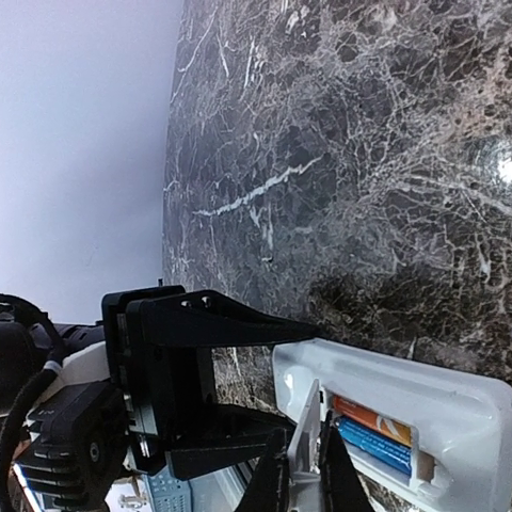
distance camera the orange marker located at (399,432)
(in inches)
That's 4.1 in.
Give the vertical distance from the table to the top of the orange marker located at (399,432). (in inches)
It reaches 0.8 in.
